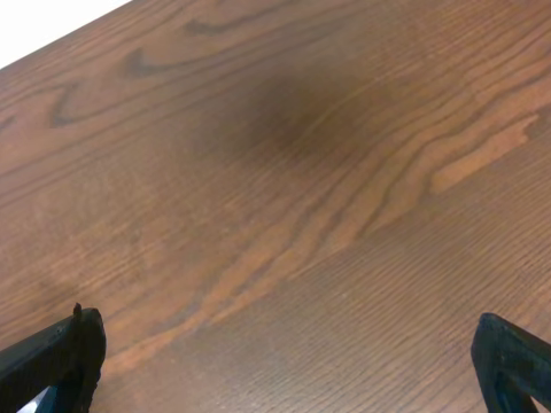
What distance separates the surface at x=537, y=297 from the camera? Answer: 28.8 cm
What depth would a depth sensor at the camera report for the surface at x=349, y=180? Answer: 33.1 cm
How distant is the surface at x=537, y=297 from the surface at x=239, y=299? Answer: 24.2 cm
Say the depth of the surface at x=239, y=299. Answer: 31.6 cm
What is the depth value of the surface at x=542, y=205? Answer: 30.5 cm
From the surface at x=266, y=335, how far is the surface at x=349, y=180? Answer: 15.0 cm
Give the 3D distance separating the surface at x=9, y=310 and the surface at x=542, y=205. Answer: 47.5 cm
